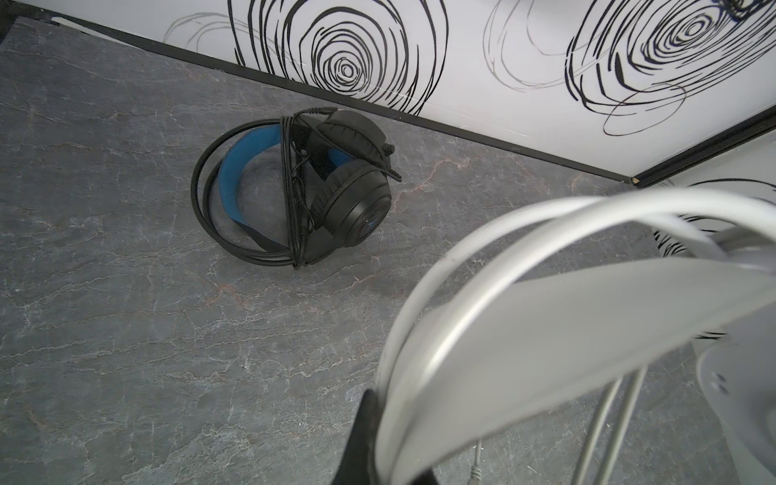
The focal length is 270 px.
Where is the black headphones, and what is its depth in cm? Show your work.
Position in the image: (346, 150)
Edge pixels: (280, 117), (312, 263)
Span in the image = sqrt((312 - 280)**2 + (263 - 117)**2) = 149 px
Physical span ~ 17.1 cm
Distance = focal length * physical span / span in the image = 270 * 17.1 / 149 = 31.0 cm
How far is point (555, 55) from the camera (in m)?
0.422
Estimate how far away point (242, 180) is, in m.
0.343
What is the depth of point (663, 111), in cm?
51.3
